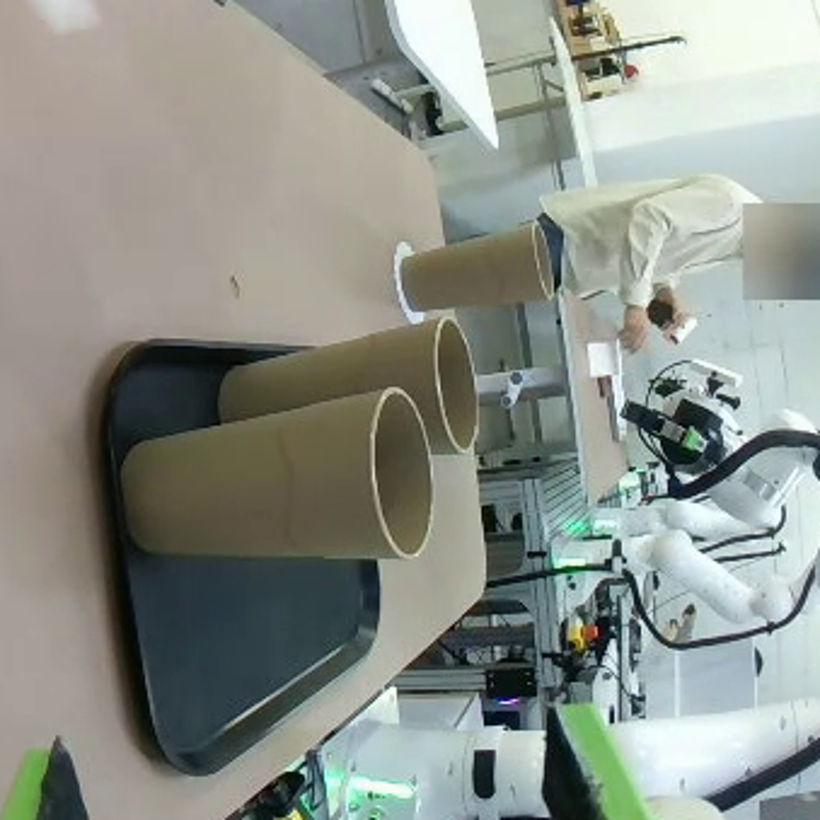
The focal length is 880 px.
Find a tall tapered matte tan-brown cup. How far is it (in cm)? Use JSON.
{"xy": [327, 480], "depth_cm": 41.0}
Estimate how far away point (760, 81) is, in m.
3.652
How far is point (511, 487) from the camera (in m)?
2.567
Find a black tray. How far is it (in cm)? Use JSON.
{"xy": [235, 637], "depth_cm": 56.9}
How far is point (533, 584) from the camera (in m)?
2.450
